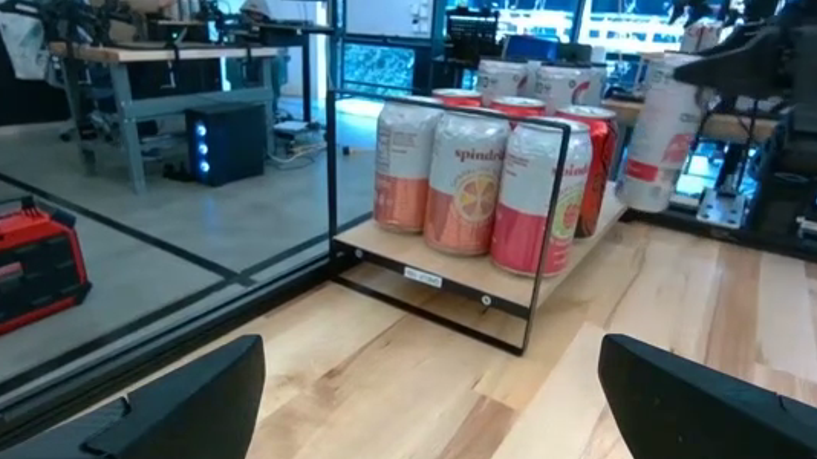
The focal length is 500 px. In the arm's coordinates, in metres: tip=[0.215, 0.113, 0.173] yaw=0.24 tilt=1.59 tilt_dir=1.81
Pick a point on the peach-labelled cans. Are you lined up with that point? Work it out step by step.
Peach-labelled cans: at (462, 184)
Spot straight below the gripper: below the picture
Gap right in the picture: about 0.051 m
Gap up in the picture: about 0.301 m
Picture right, in the arm's axes = (cos(yaw), sin(yaw)) = (cos(0.24), sin(0.24)) = (0.971, 0.238)
Picture up, in the arm's axes = (-sin(yaw), cos(yaw)) = (-0.238, 0.971)
Move = gap right * picture right + gap up * picture up = 0.051 * (0.971, 0.238) + 0.301 * (-0.238, 0.971) = (-0.022, 0.304) m
Goal = tip + move = (0.215, 0.113) + (-0.022, 0.304) = (0.193, 0.417) m
Length of the move = sqrt((-0.022)^2 + 0.304^2) = 0.305 m
Lined up (within 0.02 m)? 0.305 >= 0.02, so no
